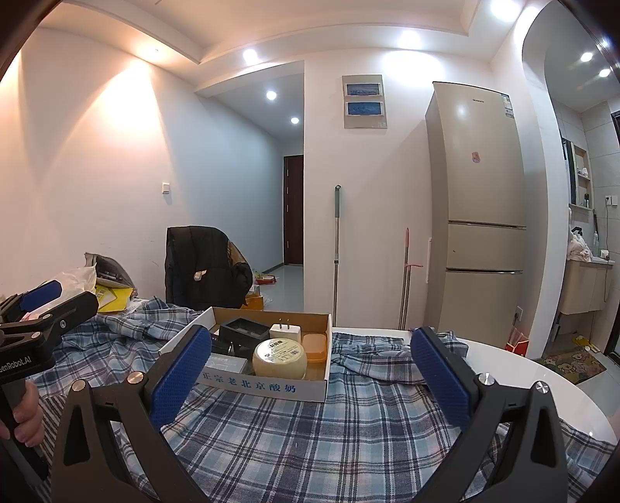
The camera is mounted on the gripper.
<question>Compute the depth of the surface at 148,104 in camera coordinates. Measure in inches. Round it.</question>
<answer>55 in</answer>
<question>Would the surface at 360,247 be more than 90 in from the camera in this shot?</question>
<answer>nope</answer>
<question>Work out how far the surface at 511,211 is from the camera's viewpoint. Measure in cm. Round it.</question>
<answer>91 cm</answer>
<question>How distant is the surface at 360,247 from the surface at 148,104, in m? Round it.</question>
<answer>2.19 m</answer>
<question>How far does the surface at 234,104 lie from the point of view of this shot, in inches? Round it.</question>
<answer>98 in</answer>
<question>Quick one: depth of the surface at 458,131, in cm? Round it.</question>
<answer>94 cm</answer>
